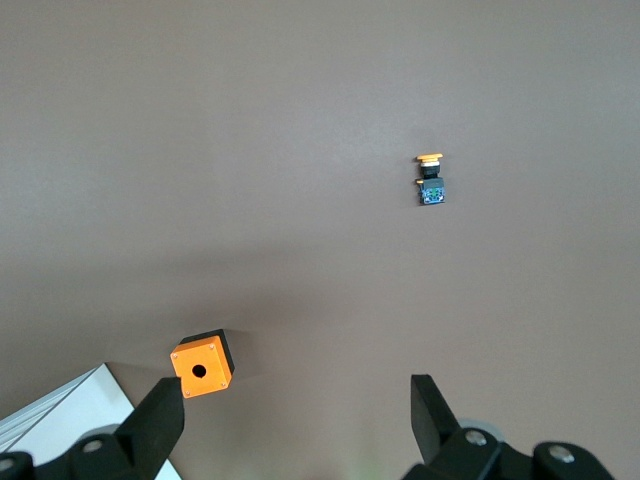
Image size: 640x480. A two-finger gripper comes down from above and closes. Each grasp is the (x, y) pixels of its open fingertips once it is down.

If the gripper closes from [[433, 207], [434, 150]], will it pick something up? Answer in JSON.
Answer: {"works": true}

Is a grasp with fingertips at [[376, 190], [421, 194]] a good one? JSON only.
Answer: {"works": false, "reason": "finger_hits_object"}

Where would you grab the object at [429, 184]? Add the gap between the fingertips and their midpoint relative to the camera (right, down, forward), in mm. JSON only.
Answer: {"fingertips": [[426, 151], [435, 206]], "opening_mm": 88, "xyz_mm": [174, -100, 621]}

